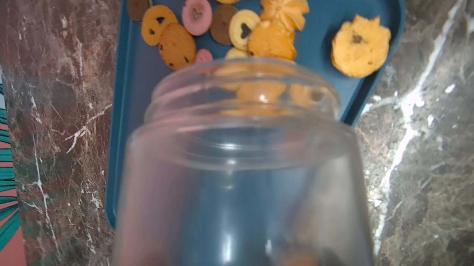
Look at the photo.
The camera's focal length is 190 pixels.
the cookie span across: 40 millimeters
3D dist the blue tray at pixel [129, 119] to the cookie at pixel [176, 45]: 125 millimeters
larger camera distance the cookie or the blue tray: the blue tray
